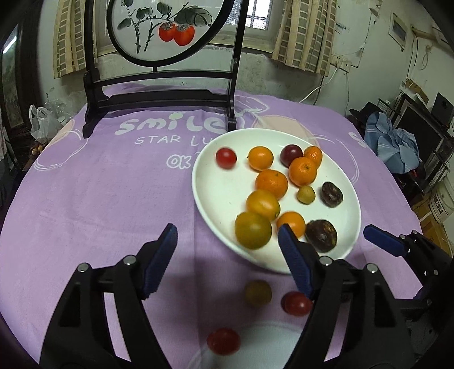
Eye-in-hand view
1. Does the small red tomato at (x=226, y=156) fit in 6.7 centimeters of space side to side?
Yes
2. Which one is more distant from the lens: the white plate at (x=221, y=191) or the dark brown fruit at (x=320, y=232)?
white plate
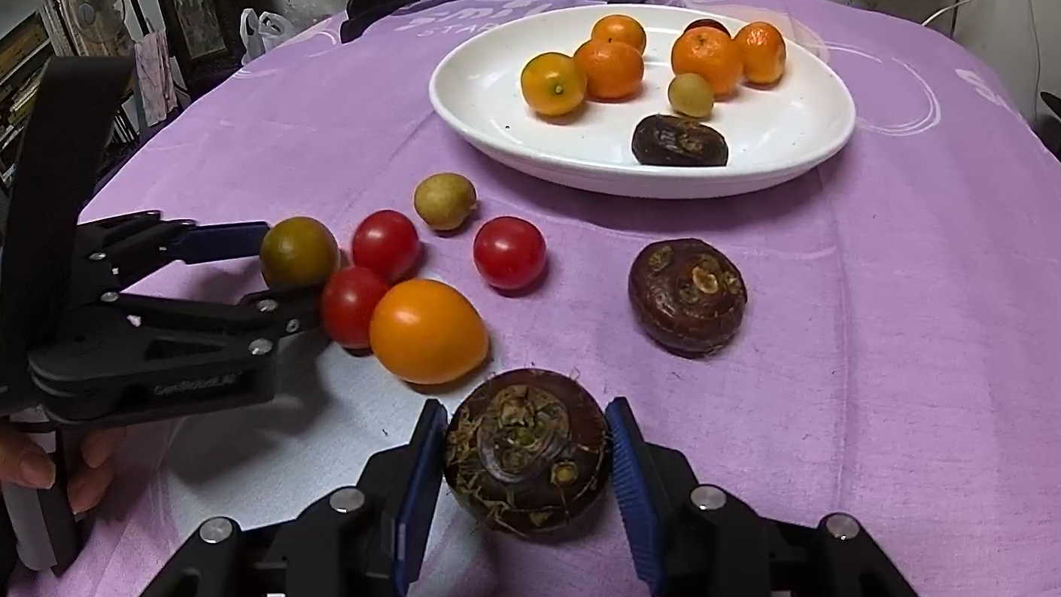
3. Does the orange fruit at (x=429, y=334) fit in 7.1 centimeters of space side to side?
Yes
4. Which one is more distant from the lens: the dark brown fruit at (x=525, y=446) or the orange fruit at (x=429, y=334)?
orange fruit
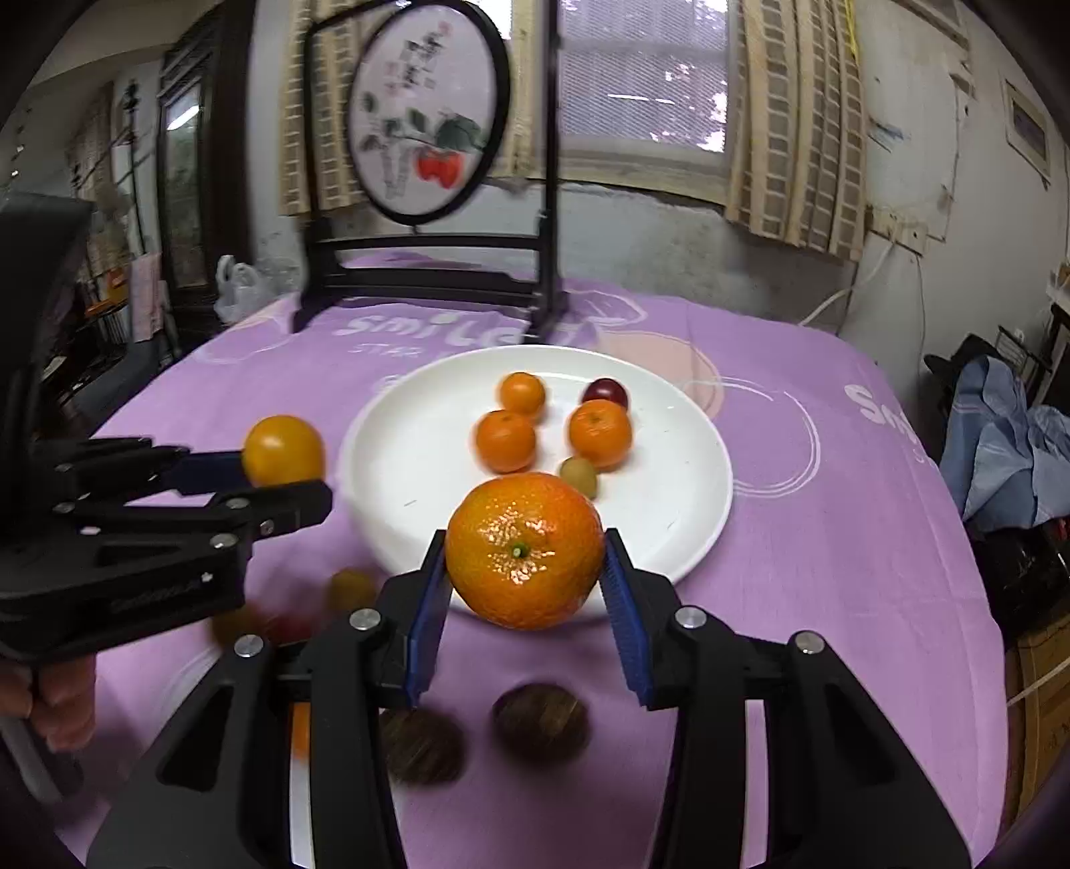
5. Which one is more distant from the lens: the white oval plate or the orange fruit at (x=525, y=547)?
white oval plate
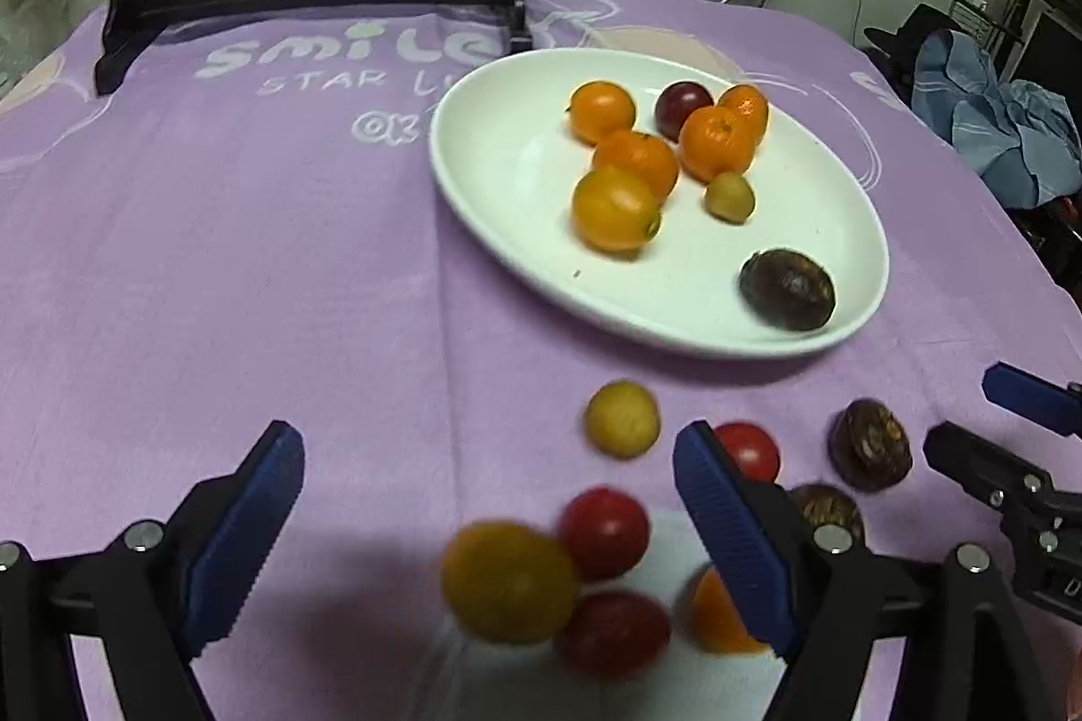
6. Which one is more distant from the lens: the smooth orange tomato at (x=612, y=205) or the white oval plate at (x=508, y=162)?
white oval plate
